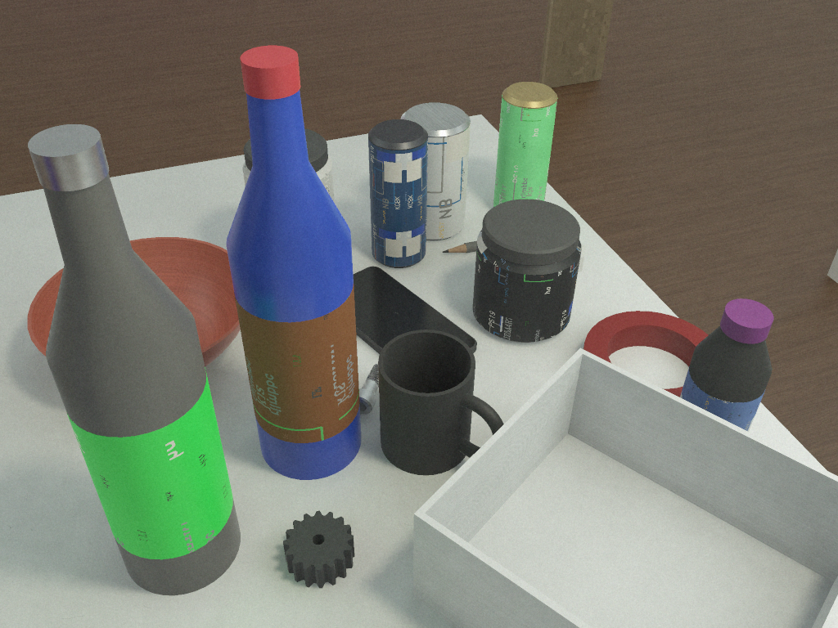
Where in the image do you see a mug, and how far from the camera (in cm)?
(434, 418), 56.2 cm

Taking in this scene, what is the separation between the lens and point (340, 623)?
510 millimetres

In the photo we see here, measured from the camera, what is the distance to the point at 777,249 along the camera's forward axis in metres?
2.301

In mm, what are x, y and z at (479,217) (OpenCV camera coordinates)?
(63, -101, 863)

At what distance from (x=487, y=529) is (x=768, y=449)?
0.619ft

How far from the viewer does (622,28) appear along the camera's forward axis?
357.0 centimetres

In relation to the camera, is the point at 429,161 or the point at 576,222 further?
the point at 429,161

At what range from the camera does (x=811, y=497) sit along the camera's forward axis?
20.07 inches

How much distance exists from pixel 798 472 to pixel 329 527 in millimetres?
297

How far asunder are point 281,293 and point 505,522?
0.225 m

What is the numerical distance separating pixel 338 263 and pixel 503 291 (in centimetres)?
21.9

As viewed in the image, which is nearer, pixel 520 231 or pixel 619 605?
pixel 619 605

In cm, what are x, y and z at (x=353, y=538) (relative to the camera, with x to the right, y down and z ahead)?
(-4.3, 14.6, 53.4)

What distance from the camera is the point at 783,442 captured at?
62.8 centimetres

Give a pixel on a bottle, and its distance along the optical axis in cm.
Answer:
(293,284), 48.2 cm

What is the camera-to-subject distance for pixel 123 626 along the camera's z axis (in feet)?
1.663

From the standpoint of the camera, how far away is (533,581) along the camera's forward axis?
20.89 inches

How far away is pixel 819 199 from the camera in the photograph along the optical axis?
8.220 ft

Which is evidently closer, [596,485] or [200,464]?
[200,464]
